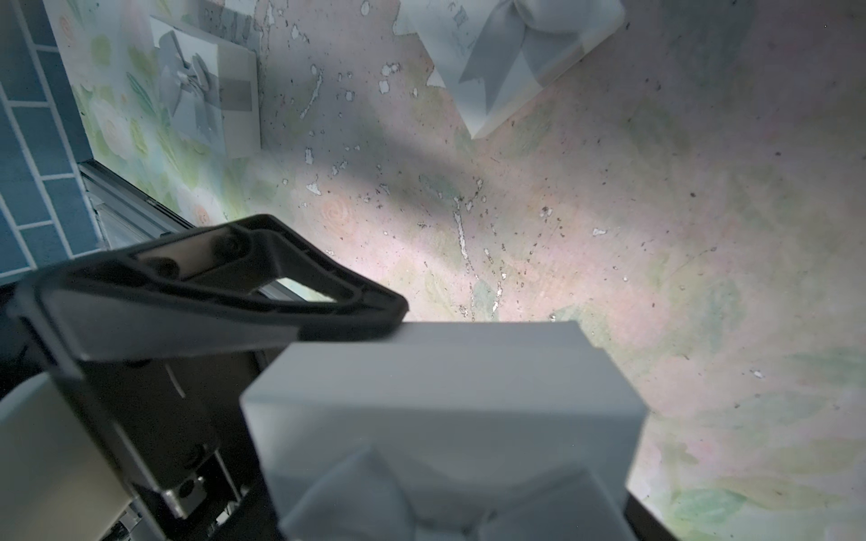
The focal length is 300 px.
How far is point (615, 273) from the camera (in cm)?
18.2
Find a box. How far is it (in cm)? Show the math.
Pixel: (212, 106)
Edge pixels: (159, 90), (257, 81)
Apparent size = √((257 - 159)² + (90 - 81)²) = 98 px
Real size ≈ 8.3 cm
Depth = focal length × real size / apparent size = 300 × 8.3 / 98 = 25.4 cm
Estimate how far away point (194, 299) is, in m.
0.09
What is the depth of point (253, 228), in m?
0.12
